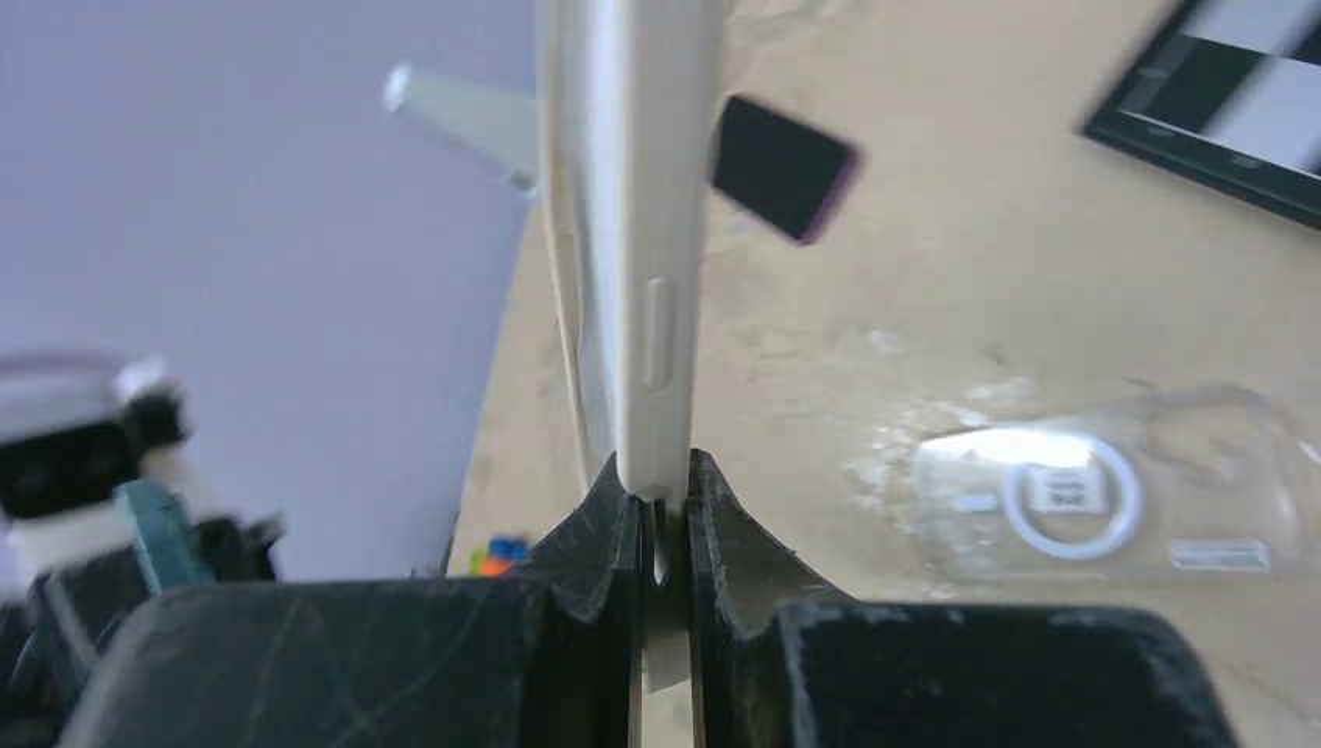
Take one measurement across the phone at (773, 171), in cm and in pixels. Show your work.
Real size ≈ 6.8 cm
Endpoints: (753, 212), (798, 122)
Size in the image = √((798 − 753)² + (212 − 122)²) = 101 px
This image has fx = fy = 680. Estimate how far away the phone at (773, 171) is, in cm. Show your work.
Depth = focal length × real size / size in the image = 680 × 6.8 / 101 = 45.8 cm
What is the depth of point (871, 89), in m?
0.435
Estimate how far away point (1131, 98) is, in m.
0.301
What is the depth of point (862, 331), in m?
0.410
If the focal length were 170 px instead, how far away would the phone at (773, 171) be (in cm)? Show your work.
Depth = focal length × real size / size in the image = 170 × 6.8 / 101 = 11.4 cm
